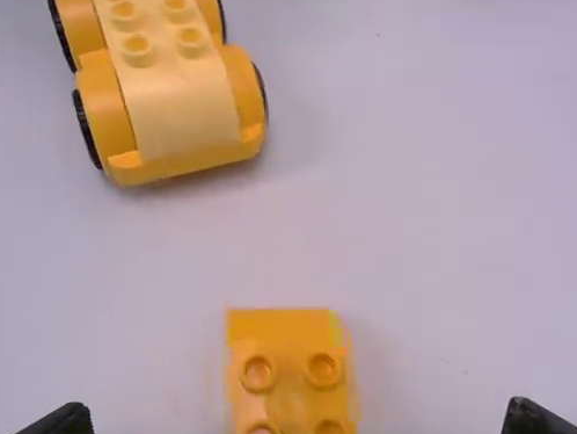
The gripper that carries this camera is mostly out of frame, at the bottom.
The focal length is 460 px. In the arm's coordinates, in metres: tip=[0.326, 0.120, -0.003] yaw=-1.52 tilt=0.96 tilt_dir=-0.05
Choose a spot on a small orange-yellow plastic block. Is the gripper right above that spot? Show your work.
Small orange-yellow plastic block: at (292, 422)
Going straight down, the gripper lands at: (292, 431)
Gap right in the image ≈ 0.000 m
Gap up in the image ≈ 0.002 m
Image right, in the arm's axes = (cos(yaw), sin(yaw)) = (cos(-1.52), sin(-1.52)) = (0.051, -0.999)
Image up, in the arm's axes = (-sin(yaw), cos(yaw)) = (0.999, 0.051)
Move = gap right × image right + gap up × image up = 0.000 × (0.051, -0.999) + 0.002 × (0.999, 0.051) = (0.002, 0.000) m
Goal = tip + move = (0.326, 0.120) + (0.002, 0.000) = (0.328, 0.120) m
Distance to move = √(0.002² + 0.000²) = 0.002 m
Lined up (within 0.02 m)? 0.002 < 0.02, so yes
